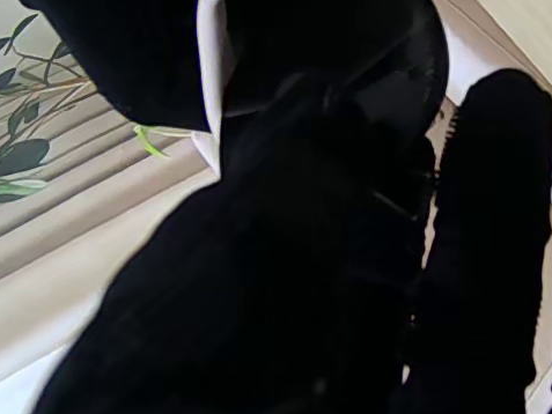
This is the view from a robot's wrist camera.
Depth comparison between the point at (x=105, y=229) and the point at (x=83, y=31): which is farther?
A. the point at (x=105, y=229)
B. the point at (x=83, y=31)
A.

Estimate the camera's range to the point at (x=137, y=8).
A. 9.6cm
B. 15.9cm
B.

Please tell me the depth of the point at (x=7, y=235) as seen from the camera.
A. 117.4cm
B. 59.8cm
B.

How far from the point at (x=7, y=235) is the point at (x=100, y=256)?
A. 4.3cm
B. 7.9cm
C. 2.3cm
B.

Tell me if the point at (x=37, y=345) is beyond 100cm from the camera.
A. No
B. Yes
A.

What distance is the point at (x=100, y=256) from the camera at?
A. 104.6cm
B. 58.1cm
B.

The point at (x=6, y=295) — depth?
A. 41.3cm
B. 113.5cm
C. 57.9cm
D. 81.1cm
C.

